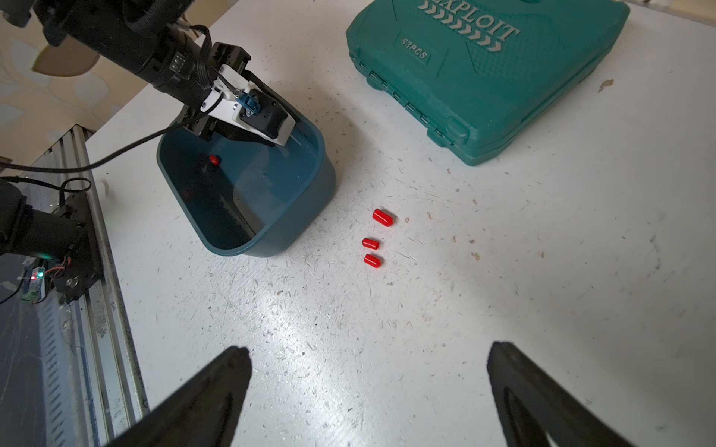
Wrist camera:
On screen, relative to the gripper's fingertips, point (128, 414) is lower.
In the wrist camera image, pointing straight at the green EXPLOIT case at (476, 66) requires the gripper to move up.
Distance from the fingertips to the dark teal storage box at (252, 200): 30.0 centimetres.
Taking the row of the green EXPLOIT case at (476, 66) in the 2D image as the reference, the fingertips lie below it.
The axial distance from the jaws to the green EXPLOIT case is 22.6 centimetres.
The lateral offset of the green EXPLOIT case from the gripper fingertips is 11.0 centimetres right.
